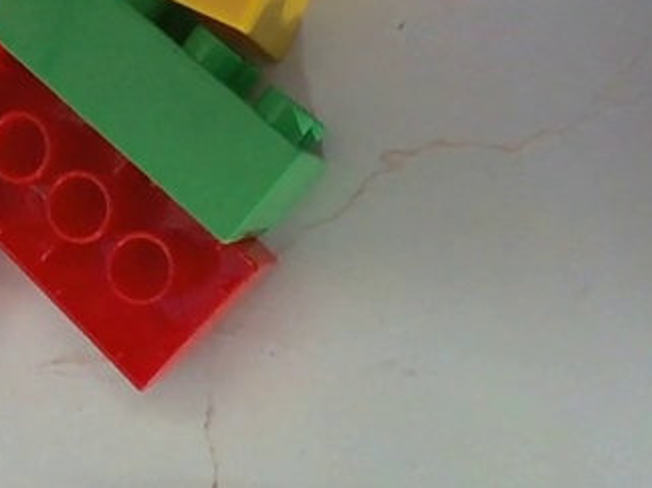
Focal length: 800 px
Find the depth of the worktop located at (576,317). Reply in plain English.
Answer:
The camera sees the worktop located at (576,317) at a depth of 0.151m.
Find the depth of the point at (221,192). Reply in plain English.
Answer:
The camera sees the point at (221,192) at a depth of 0.126m.
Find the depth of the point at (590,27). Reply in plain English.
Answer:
The camera sees the point at (590,27) at a depth of 0.148m.
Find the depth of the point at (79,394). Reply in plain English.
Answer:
The camera sees the point at (79,394) at a depth of 0.164m.
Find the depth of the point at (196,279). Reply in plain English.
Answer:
The camera sees the point at (196,279) at a depth of 0.137m.
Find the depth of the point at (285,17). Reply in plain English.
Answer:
The camera sees the point at (285,17) at a depth of 0.144m.
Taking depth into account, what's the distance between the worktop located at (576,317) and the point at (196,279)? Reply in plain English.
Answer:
Measured in 3D, the distance from the worktop located at (576,317) to the point at (196,279) is 0.069m.
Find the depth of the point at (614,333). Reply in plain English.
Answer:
The point at (614,333) sits 0.150m from the camera.
